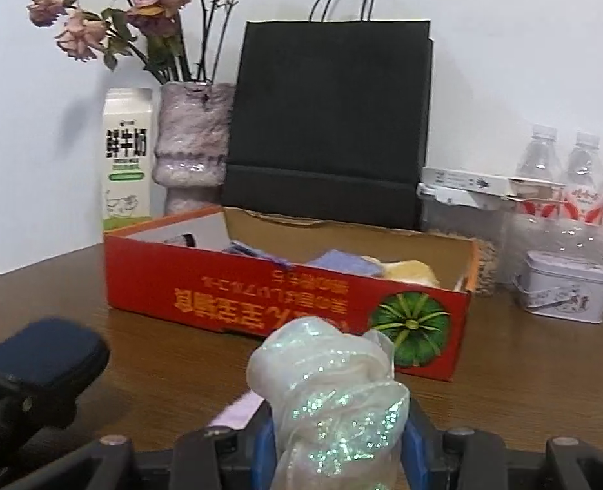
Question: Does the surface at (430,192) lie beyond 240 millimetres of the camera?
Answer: Yes.

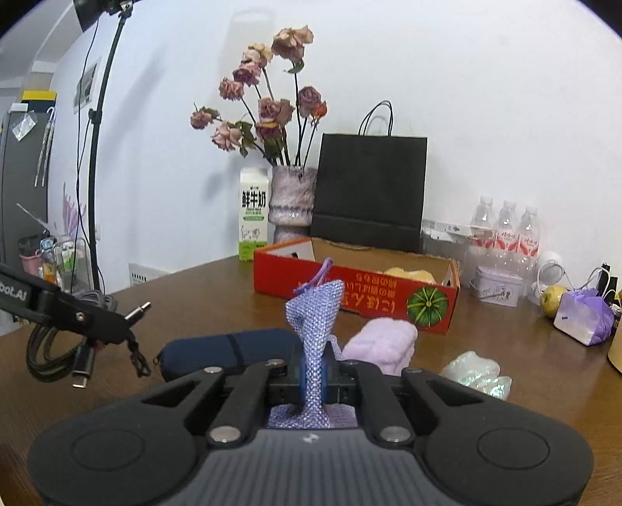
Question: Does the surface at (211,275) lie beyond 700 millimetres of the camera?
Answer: No.

